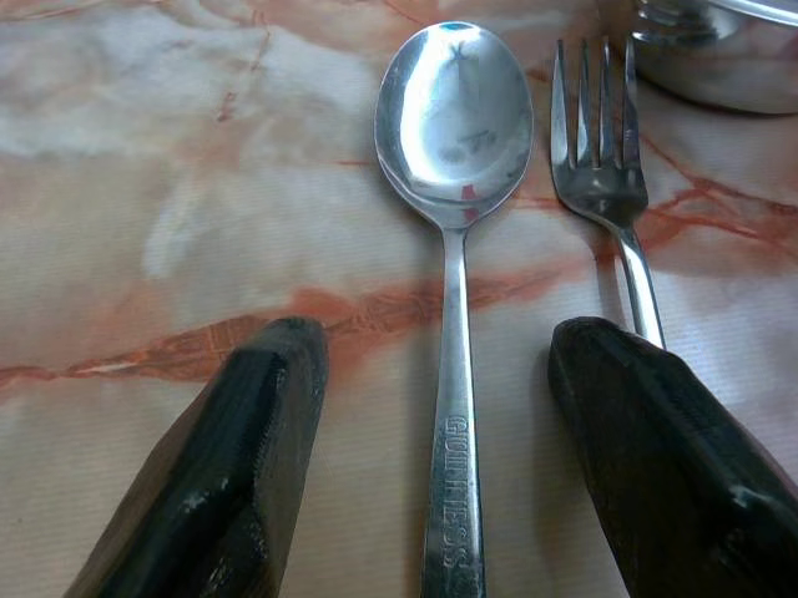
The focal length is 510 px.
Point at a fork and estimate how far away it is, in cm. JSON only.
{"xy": [611, 188], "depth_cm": 12.9}
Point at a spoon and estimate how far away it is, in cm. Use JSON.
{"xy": [451, 188], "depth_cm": 12.4}
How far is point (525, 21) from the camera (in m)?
0.167
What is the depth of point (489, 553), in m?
0.091
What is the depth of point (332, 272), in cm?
12.2
